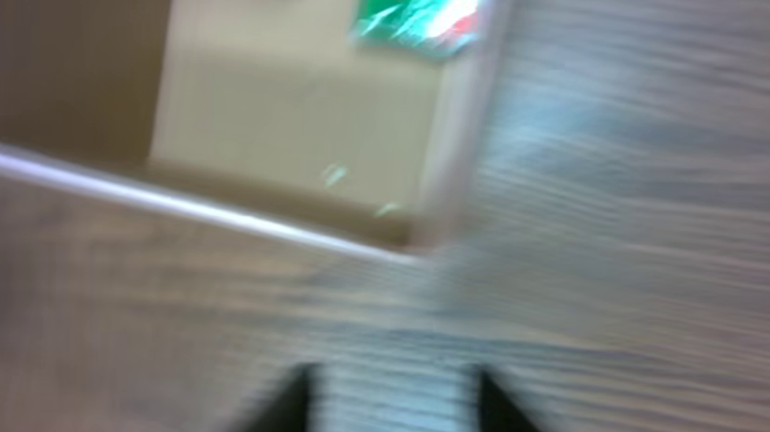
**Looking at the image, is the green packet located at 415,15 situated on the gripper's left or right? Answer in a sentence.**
In this image, the green packet located at 415,15 sits on the gripper's right.

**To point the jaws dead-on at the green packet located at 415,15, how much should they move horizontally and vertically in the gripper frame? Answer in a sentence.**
To center the green packet located at 415,15 on the tool axis, the gripper moves 1.2 cm to the right and 7.5 cm up.

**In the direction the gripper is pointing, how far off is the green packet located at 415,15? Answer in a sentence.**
Along the tool axis, the green packet located at 415,15 sits beyond the tool tip by 14.5 cm.

